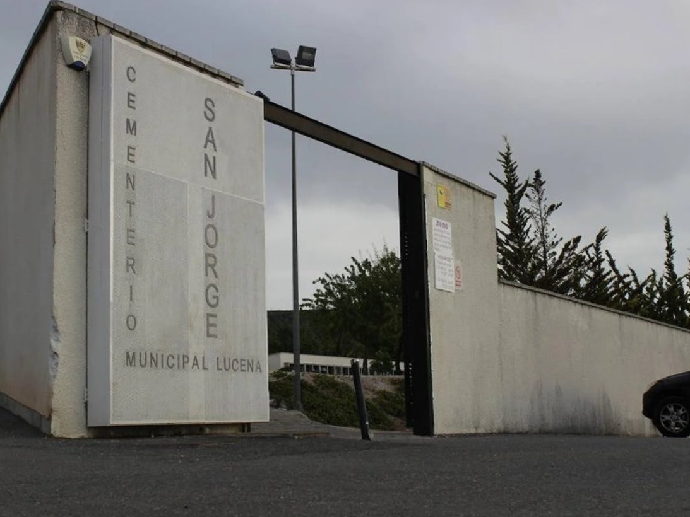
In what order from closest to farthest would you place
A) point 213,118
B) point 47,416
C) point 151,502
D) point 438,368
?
point 151,502 → point 47,416 → point 213,118 → point 438,368

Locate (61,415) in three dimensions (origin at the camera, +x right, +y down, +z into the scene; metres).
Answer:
(-3.06, 1.69, 10.89)

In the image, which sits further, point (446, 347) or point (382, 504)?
point (446, 347)

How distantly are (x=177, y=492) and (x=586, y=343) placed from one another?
684 inches

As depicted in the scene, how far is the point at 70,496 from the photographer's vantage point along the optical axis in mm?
6006

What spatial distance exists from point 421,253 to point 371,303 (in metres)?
28.9

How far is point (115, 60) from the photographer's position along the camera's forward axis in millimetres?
11663

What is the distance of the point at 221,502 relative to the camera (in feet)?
18.9

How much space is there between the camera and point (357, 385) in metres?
12.2

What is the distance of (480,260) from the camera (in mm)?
18723

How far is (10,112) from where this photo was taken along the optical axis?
14.1 meters

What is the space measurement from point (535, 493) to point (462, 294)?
1169 cm

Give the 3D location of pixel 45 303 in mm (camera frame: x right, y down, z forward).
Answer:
(-3360, 506, 11319)

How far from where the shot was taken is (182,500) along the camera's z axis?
5.82m

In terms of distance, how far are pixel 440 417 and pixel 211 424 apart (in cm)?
566

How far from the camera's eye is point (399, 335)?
4487cm

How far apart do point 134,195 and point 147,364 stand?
1927 millimetres

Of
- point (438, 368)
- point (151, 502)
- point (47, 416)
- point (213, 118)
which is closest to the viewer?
point (151, 502)

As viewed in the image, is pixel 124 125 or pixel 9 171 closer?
pixel 124 125

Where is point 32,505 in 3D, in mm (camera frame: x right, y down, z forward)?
(-1730, 1372, 5595)

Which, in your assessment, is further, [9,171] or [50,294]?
[9,171]

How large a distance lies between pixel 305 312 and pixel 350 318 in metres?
4.72

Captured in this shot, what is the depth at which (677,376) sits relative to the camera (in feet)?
55.5
